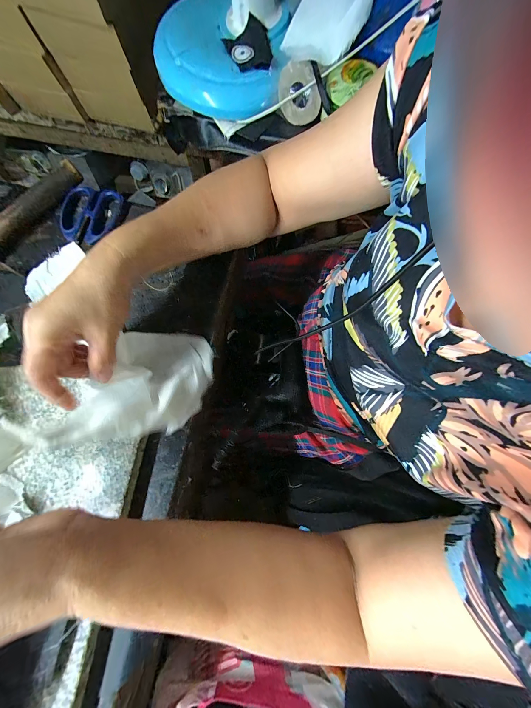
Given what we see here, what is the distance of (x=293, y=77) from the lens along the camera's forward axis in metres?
0.440

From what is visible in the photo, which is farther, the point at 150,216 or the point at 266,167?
the point at 266,167

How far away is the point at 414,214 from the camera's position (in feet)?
0.636

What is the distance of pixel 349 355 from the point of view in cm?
33.2

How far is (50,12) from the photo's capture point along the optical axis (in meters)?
0.521

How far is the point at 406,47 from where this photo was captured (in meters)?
0.167

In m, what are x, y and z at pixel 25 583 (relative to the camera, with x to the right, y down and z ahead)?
(-0.122, 0.117, 0.132)

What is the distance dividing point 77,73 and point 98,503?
949mm

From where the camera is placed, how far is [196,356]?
299 mm

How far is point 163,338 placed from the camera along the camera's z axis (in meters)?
0.297

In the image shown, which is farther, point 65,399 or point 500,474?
point 65,399

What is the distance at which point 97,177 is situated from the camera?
95.4 cm

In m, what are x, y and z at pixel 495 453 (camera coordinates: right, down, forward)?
(0.157, 0.068, 0.176)

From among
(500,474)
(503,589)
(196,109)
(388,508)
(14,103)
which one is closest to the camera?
(503,589)

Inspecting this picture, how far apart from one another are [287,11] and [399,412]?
0.722 m

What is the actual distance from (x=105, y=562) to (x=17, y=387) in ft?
0.768

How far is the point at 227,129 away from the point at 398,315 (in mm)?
529

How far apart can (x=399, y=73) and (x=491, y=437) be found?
0.252 meters

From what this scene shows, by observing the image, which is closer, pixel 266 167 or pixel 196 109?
pixel 266 167

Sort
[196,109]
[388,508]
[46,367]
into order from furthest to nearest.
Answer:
[196,109]
[388,508]
[46,367]

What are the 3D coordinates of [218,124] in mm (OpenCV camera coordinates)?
(-91, -450, 507)

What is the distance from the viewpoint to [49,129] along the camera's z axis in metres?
0.828

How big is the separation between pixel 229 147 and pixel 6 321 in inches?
19.96
